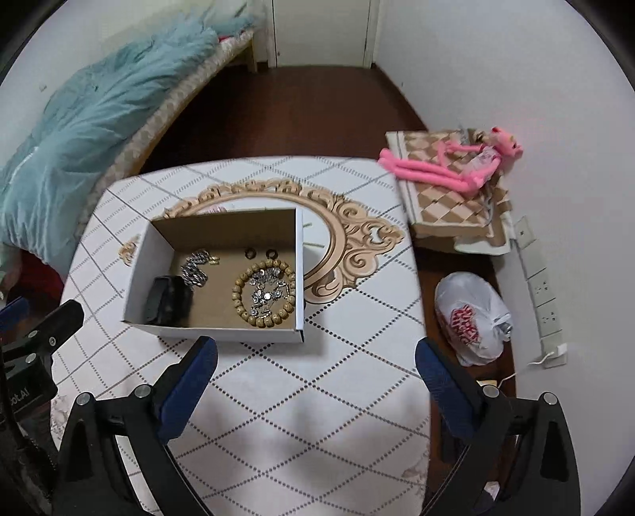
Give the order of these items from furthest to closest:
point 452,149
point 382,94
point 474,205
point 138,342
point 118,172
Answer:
point 382,94 > point 452,149 > point 474,205 > point 118,172 > point 138,342

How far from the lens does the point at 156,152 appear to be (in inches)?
42.19

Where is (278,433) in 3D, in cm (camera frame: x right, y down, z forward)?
(-3.8, 16.4, 20.4)

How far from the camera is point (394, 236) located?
0.998 feet

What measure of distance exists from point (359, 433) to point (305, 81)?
6.651 ft

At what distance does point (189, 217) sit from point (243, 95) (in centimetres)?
166.8

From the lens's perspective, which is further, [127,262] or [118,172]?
[118,172]

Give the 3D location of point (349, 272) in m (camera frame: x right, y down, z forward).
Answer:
(0.039, 0.003, 0.282)

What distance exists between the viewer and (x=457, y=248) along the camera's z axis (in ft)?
1.974

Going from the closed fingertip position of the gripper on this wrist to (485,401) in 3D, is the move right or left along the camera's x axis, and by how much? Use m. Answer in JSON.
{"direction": "right", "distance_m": 0.058}

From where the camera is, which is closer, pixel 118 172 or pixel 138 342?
pixel 138 342

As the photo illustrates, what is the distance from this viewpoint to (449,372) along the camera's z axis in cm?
7.9

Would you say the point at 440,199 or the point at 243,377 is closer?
the point at 243,377

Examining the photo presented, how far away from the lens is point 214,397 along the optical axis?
8.55 inches

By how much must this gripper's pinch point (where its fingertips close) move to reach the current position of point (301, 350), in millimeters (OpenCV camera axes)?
(-16, 47, 114)

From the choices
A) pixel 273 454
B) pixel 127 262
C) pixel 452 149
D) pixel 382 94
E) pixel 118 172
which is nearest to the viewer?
pixel 273 454

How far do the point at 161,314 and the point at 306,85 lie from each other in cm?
185.0

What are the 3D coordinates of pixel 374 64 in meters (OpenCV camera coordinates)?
(0.536, -1.882, 1.601)

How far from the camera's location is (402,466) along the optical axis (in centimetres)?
18.5

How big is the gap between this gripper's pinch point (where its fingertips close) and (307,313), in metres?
0.132

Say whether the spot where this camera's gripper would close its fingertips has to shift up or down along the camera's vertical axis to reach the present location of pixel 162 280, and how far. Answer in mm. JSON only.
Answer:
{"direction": "up", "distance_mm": 25}

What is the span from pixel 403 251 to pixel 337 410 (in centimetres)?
20.2

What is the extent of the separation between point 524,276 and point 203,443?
0.835 meters

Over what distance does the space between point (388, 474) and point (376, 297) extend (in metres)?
0.203

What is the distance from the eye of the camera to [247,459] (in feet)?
0.620

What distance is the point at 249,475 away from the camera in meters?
0.180

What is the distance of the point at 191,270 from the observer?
27.4 centimetres
